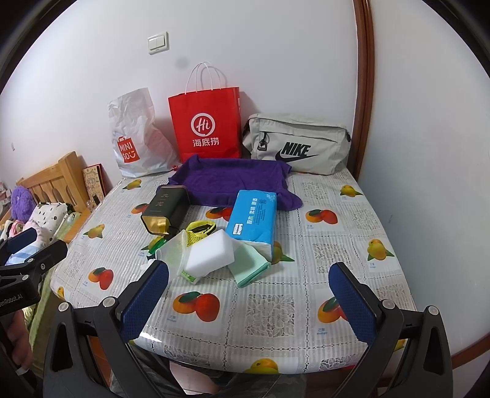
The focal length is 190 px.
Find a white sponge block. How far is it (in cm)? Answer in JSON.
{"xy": [211, 253], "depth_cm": 27.0}
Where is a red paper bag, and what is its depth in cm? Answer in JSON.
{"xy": [205, 116], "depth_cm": 56.3}
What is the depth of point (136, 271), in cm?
33.0
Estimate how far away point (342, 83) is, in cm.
56.0
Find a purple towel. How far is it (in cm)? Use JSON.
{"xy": [213, 181], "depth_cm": 57.6}
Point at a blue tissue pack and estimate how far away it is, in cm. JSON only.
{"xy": [252, 219], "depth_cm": 35.9}
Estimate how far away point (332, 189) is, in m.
0.534
